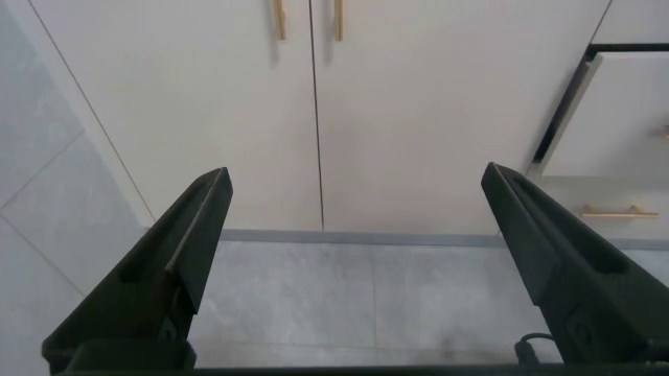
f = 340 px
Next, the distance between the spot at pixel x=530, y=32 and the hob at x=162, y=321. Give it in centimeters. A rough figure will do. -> Not found
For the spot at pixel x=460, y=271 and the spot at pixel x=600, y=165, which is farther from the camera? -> The spot at pixel x=460, y=271
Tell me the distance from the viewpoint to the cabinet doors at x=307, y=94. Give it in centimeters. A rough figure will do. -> About 56 centimeters
